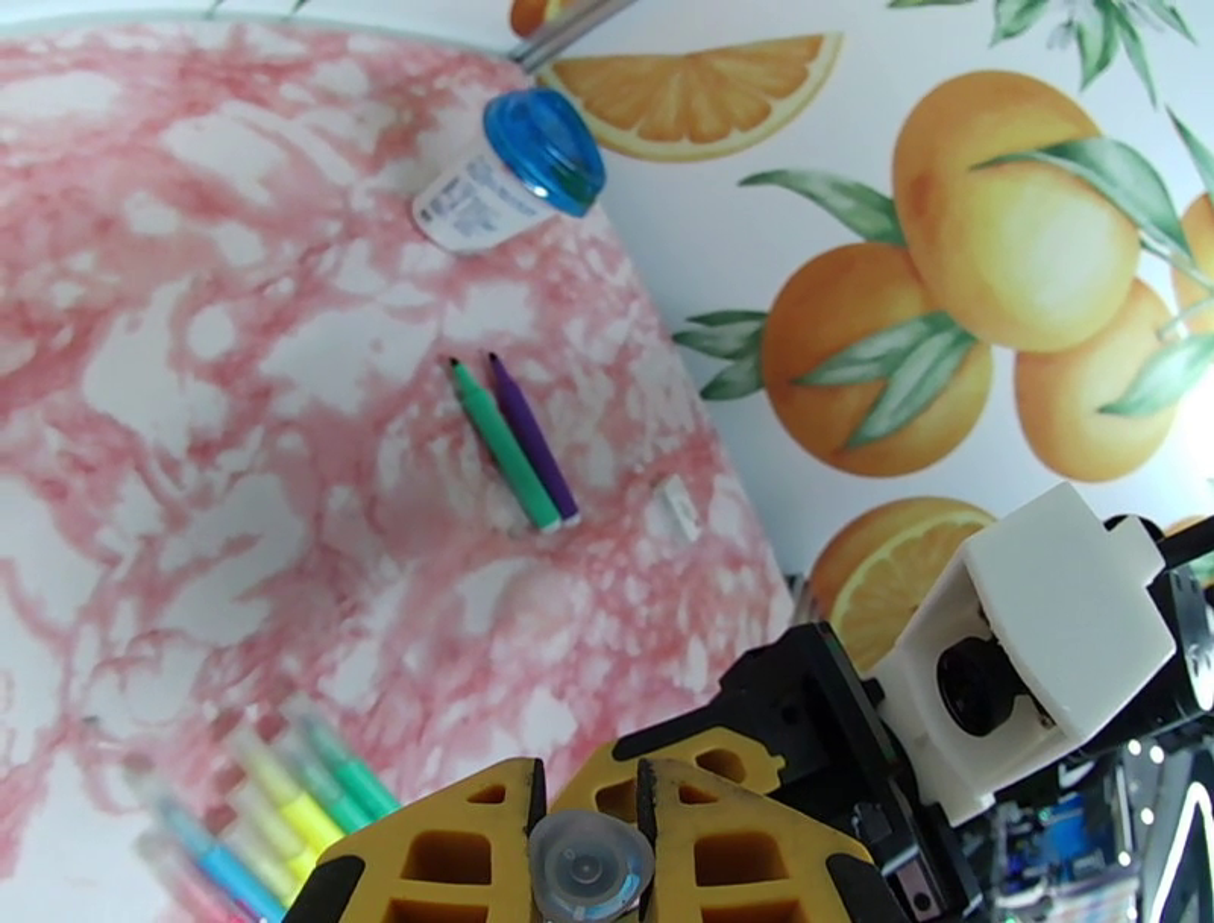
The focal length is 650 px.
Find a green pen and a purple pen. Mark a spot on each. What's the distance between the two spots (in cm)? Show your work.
Green pen: at (478, 401), depth ≈ 38.1 cm
Purple pen: at (516, 412), depth ≈ 40.8 cm
Offset across the image ≈ 2.0 cm
Depth offset = 40.8 − 38.1 = 2.7 cm
Distance = √(offset across the image² + depth offset²) = √(2.0² + 2.7²) = 3.4 cm
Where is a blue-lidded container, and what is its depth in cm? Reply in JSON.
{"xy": [533, 167], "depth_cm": 33.9}
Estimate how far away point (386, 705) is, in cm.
27.6
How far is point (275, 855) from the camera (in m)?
0.192
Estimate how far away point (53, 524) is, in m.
0.172
